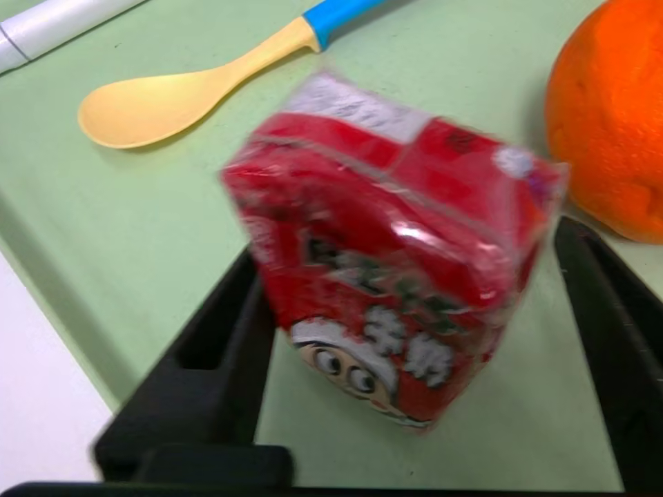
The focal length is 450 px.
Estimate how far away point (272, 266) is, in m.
0.084
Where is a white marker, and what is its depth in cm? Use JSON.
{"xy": [46, 35], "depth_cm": 21.1}
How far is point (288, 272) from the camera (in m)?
0.083
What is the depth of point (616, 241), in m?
0.156
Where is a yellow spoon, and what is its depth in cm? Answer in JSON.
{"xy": [141, 109], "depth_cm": 18.9}
